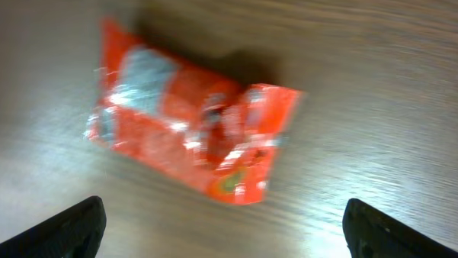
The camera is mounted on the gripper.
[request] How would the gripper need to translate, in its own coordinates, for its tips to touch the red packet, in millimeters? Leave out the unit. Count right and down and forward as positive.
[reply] -30, -5, 75
